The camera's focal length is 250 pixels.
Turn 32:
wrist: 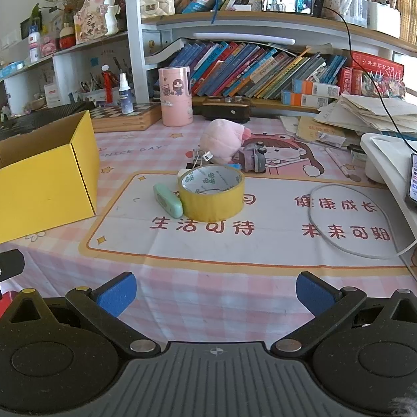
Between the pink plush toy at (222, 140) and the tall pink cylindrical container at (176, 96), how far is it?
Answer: 11.3 inches
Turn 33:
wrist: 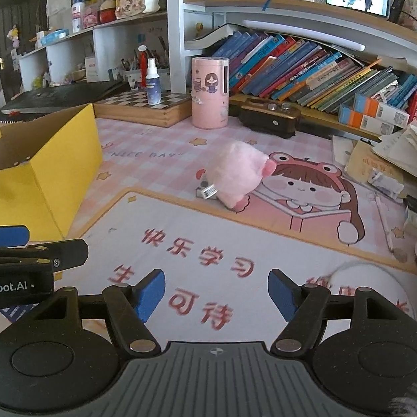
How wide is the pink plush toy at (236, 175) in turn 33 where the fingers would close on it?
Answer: 2.6 inches
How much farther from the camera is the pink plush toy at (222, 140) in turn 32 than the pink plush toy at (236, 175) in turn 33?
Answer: 4.0 inches
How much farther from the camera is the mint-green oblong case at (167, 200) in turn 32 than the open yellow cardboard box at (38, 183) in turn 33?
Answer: 4.2 inches
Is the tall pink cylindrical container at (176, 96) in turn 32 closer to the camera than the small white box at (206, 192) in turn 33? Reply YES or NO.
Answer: NO
